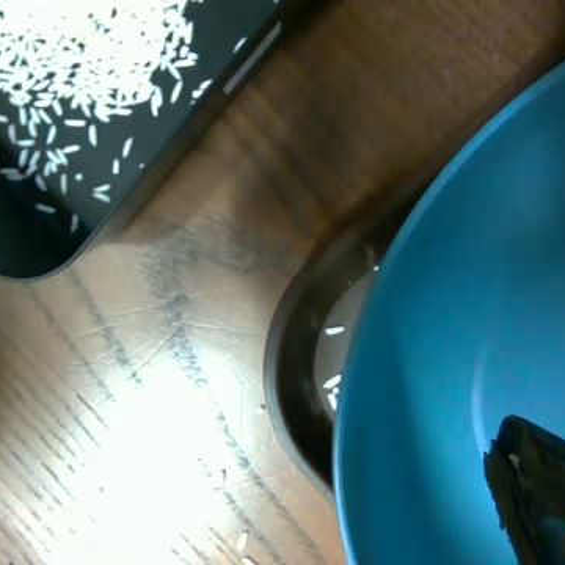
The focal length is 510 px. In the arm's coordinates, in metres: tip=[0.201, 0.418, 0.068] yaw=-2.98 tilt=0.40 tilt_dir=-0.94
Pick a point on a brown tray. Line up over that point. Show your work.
Brown tray: pixel (286, 369)
Spot straight below the gripper: (271, 377)
Gap right in the picture ~ 0.004 m
Gap up in the picture ~ 0.001 m
Picture right, in the arm's axes = (cos(yaw), sin(yaw)) = (cos(-2.98), sin(-2.98)) = (-0.987, -0.161)
Picture up, in the arm's axes = (-sin(yaw), cos(yaw)) = (0.161, -0.987)
Move = gap right * picture right + gap up * picture up = 0.004 * (-0.987, -0.161) + 0.001 * (0.161, -0.987) = (-0.004, -0.002) m
New position = tip + move = (0.201, 0.418) + (-0.004, -0.002) = (0.197, 0.416) m
Length of the move = sqrt((-0.004)**2 + (-0.002)**2) = 0.004 m
Already lined up (within 0.02 m)? 0.004 < 0.02, so yes
